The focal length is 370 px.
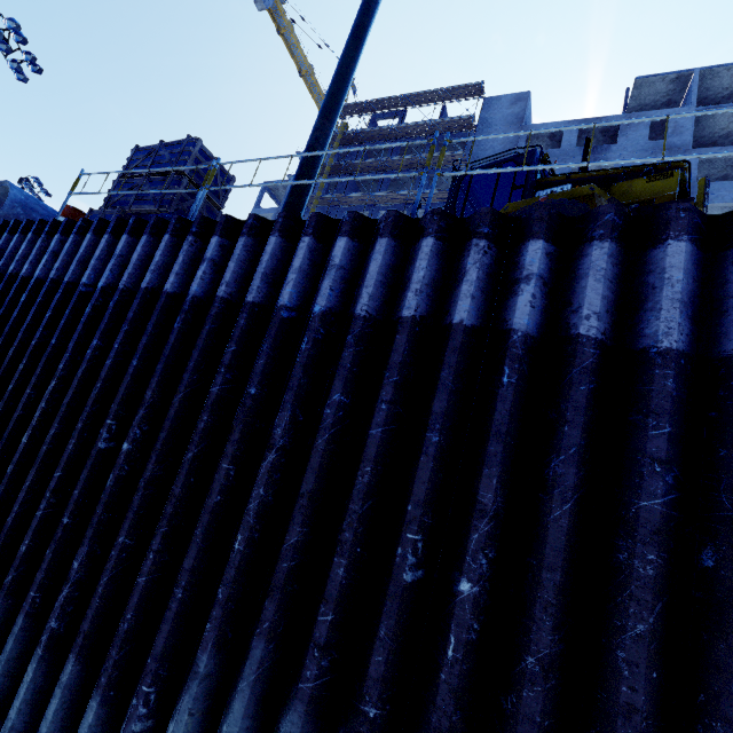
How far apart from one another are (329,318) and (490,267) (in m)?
1.69

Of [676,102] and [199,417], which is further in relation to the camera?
[676,102]

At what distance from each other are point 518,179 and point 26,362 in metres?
9.93

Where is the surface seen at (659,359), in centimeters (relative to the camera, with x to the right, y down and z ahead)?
(211, -5, 264)

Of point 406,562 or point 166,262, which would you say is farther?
point 166,262

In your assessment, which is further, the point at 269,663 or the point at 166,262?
the point at 166,262

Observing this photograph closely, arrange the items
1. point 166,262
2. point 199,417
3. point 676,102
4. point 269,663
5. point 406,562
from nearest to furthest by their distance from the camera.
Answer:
point 406,562, point 269,663, point 199,417, point 166,262, point 676,102

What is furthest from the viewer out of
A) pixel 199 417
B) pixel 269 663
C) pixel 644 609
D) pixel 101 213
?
pixel 101 213

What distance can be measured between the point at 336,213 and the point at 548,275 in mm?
37693

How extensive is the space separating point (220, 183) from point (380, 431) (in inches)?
306

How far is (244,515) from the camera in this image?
11.3 ft

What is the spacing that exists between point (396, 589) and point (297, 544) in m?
0.94

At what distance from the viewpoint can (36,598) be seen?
13.5 ft

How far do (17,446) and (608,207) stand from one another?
7827 mm

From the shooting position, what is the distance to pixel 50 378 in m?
5.52

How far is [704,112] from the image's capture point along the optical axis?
11.3 feet

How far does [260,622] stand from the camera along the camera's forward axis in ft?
10.1

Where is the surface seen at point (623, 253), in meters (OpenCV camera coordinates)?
(2.15, -0.94, 3.07)

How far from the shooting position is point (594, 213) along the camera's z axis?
3.17m

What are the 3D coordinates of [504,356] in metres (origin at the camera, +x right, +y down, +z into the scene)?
(1.15, -0.08, 3.06)

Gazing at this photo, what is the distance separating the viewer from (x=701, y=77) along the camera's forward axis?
28.8m

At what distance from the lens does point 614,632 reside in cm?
230

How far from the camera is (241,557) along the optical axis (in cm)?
335
